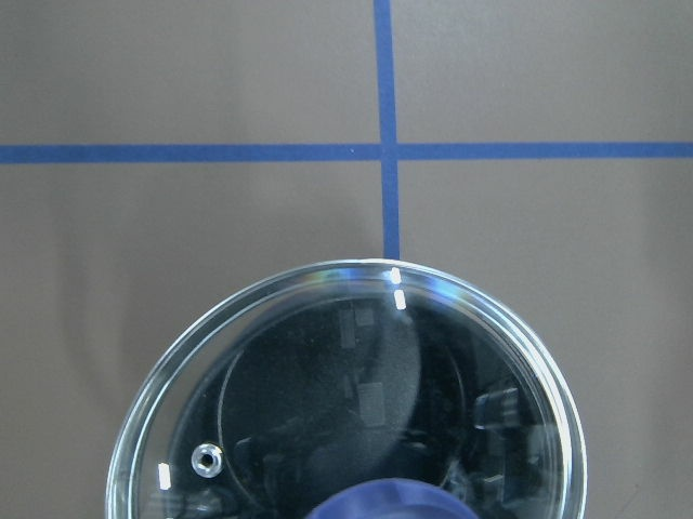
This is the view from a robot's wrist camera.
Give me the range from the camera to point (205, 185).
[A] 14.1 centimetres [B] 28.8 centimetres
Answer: B
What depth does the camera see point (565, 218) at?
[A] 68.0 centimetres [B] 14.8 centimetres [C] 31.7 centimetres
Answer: C
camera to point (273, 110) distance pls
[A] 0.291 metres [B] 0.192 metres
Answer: A
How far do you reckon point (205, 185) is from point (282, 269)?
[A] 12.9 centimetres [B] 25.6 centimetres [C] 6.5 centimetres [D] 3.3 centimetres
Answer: C
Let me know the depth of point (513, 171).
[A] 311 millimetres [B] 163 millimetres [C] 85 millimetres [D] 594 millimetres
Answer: A
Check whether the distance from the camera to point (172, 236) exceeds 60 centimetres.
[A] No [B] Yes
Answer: A
